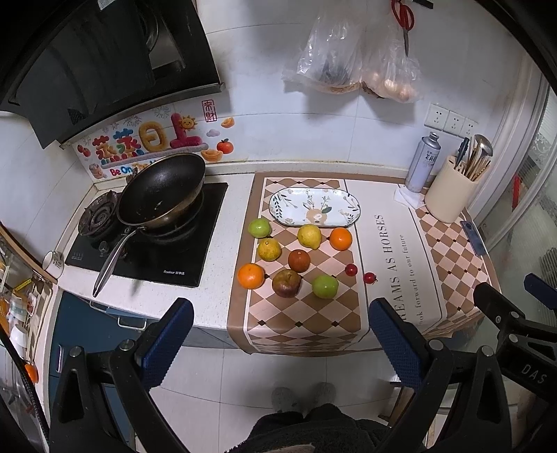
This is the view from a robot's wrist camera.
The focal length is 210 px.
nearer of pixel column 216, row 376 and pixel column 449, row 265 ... Pixel column 449, row 265.
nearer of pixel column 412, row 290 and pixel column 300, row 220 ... Pixel column 412, row 290.
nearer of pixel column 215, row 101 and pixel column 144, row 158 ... Pixel column 215, row 101.
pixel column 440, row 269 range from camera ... 49 cm.
